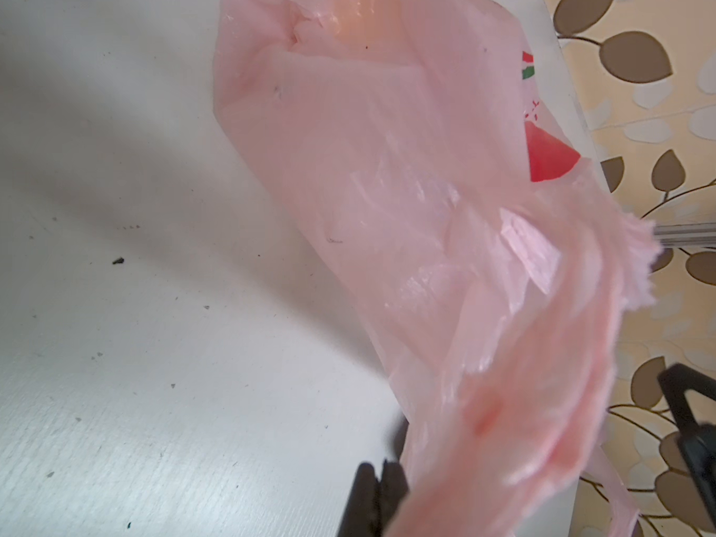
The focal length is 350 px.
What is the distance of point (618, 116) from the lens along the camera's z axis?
2.042 ft

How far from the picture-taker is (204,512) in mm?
213

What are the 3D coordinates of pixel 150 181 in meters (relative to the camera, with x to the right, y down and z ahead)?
(-0.110, -0.043, 0.199)

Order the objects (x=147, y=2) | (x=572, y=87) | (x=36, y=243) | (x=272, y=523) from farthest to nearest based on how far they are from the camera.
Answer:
(x=572, y=87)
(x=272, y=523)
(x=147, y=2)
(x=36, y=243)

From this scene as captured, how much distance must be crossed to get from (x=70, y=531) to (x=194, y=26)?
0.836 ft

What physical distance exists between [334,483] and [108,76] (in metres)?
0.28

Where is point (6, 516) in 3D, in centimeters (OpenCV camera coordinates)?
(-15.5, 10.3, 16.2)

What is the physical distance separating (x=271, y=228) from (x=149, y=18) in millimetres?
119

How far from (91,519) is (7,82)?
0.19 meters

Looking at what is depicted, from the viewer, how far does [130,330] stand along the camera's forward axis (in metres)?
0.19

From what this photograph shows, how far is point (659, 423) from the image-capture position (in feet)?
2.09

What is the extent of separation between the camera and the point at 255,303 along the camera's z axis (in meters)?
0.23

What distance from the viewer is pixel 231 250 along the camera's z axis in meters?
0.23

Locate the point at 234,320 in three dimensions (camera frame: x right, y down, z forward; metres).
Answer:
(-0.077, 0.031, 0.225)

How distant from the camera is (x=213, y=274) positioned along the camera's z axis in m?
0.22

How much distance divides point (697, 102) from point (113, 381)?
2.717 feet

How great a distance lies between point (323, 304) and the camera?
0.27 metres

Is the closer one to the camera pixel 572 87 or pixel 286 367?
pixel 286 367

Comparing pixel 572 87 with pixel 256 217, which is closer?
pixel 256 217

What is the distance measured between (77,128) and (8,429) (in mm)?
131

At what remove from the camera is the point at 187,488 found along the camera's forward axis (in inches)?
8.19

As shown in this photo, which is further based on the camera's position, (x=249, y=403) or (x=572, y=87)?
(x=572, y=87)

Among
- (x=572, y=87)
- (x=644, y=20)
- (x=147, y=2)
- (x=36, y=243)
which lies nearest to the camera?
(x=36, y=243)
